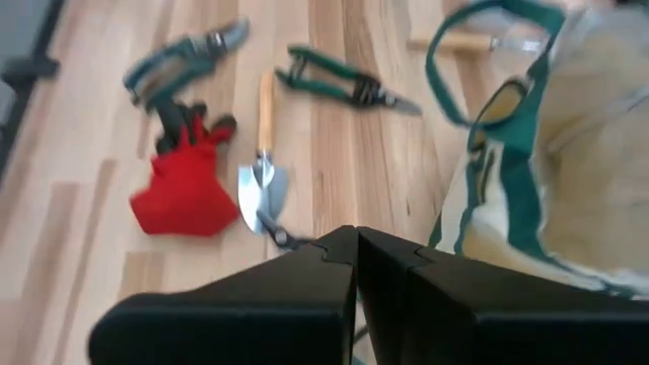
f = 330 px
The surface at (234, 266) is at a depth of 12 inches.
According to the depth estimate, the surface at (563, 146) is 12 inches from the camera.
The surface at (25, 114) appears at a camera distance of 15 inches.
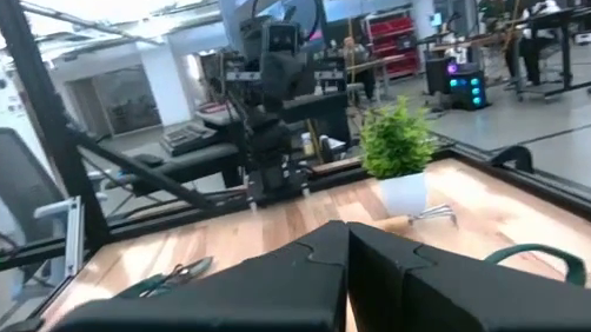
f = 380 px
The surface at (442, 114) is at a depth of 194 inches.
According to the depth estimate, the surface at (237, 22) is 53 inches from the camera.
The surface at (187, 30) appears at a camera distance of 178 inches.
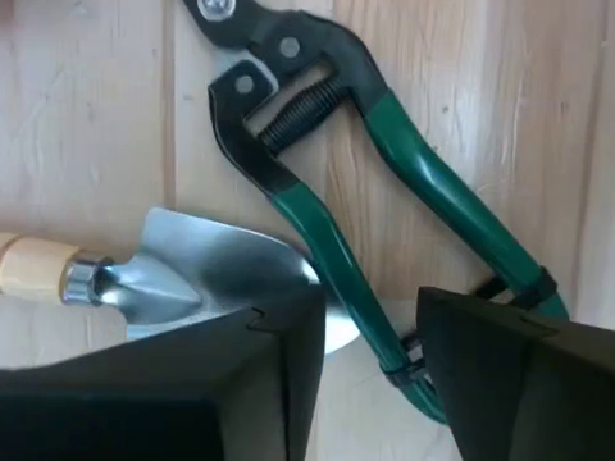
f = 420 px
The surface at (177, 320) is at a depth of 5 inches.
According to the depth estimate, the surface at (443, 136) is 5 inches from the camera.
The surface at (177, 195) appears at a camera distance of 5 inches.
